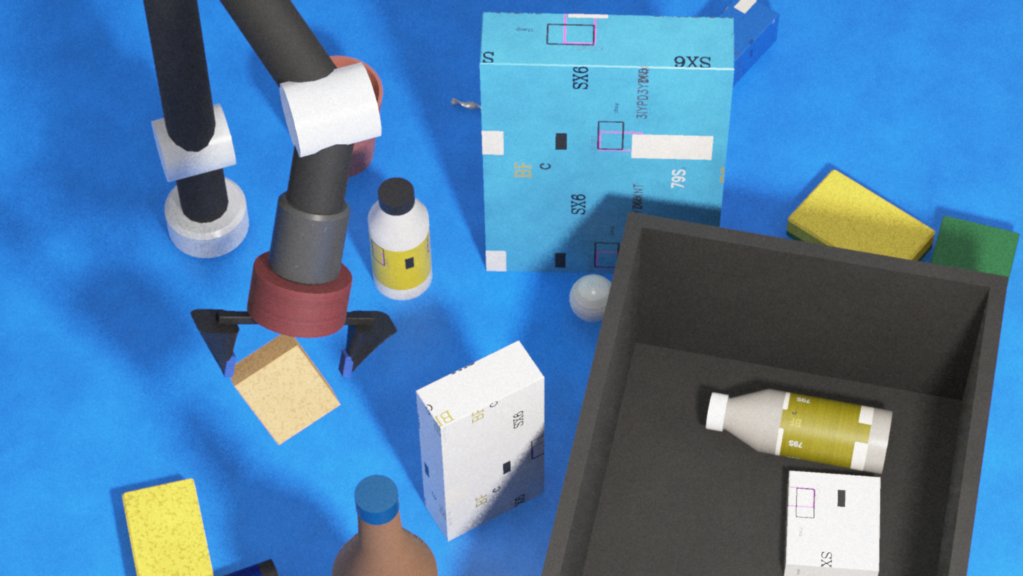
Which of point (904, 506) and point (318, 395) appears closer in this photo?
point (318, 395)

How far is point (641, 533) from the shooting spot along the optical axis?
2.13m

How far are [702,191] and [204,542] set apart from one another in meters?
0.49

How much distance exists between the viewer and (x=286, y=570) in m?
2.12

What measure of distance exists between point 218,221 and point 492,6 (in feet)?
1.16

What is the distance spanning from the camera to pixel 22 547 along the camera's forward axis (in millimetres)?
2137

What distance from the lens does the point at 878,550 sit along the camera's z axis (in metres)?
2.10

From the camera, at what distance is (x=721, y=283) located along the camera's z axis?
2138 mm

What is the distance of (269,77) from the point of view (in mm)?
2403

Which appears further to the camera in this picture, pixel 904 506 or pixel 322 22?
pixel 322 22

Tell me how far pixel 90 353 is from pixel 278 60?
0.50 m

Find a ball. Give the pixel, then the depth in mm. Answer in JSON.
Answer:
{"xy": [590, 297], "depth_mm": 2222}

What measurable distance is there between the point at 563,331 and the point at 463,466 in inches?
9.14

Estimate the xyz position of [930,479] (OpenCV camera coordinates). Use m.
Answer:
(0.339, 0.155, 2.160)

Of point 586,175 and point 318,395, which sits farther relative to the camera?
point 586,175

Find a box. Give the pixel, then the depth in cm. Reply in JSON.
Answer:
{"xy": [831, 525], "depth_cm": 210.8}

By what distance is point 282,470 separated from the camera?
85.61 inches

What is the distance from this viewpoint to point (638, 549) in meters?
2.13

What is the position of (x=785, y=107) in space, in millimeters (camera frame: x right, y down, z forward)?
(244, -161, 2378)
